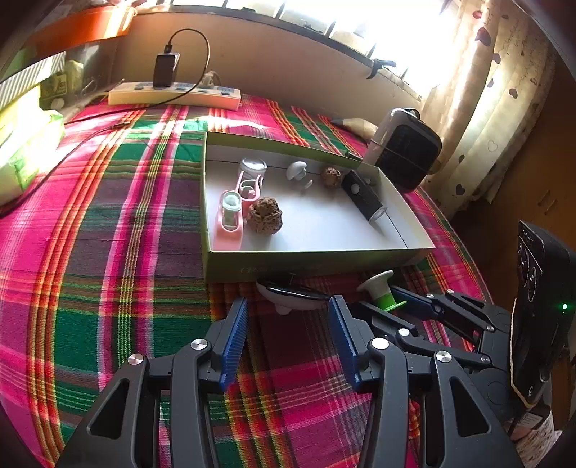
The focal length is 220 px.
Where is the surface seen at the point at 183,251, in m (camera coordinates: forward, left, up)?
(0.145, 0.074, -0.005)

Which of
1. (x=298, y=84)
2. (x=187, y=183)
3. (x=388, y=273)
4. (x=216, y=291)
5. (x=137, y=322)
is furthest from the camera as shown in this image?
(x=298, y=84)

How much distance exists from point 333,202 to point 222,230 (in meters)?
0.150

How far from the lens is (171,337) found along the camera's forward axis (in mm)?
109

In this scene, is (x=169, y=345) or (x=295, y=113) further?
(x=295, y=113)

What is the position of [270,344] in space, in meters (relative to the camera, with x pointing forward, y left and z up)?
(0.130, 0.011, -0.063)

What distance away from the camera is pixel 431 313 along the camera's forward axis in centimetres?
14.6

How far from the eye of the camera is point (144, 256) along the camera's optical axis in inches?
5.15

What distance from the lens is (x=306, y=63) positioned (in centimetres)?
43.5

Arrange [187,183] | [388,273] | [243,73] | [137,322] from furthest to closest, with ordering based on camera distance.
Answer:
[243,73] → [187,183] → [388,273] → [137,322]

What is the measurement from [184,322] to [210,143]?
0.562ft

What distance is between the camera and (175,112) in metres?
0.274

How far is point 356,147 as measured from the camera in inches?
17.30

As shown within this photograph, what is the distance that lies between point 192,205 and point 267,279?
0.093 m

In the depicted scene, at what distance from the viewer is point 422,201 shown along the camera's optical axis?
40.3cm

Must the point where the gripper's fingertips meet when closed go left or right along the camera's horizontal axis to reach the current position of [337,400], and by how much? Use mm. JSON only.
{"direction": "right", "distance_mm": 33}

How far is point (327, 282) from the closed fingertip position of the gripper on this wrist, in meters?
0.055

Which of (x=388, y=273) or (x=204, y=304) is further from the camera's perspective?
(x=388, y=273)

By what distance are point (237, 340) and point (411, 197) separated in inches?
16.54

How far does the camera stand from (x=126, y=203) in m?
0.148

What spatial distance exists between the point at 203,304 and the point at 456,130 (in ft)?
2.087

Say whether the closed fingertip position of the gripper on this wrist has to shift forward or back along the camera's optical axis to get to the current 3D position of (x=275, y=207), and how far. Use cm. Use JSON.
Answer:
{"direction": "forward", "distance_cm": 3.2}

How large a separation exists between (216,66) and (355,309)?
58.9cm

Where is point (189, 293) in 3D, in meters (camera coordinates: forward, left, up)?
(0.130, 0.063, -0.031)

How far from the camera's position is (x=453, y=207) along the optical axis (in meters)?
0.784

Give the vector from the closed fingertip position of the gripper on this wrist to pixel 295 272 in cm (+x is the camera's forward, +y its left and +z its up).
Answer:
(2.3, -0.5, 1.6)

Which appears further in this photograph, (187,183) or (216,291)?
(187,183)
